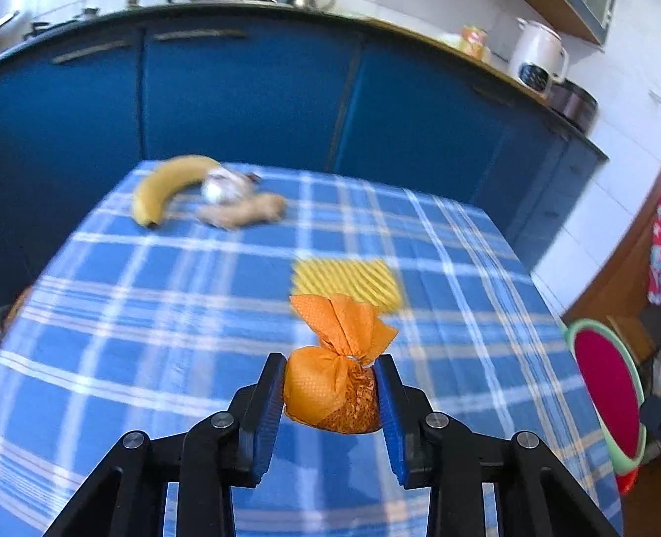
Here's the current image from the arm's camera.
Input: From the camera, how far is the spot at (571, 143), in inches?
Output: 30.6
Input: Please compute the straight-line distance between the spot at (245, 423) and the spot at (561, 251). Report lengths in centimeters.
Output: 161.6
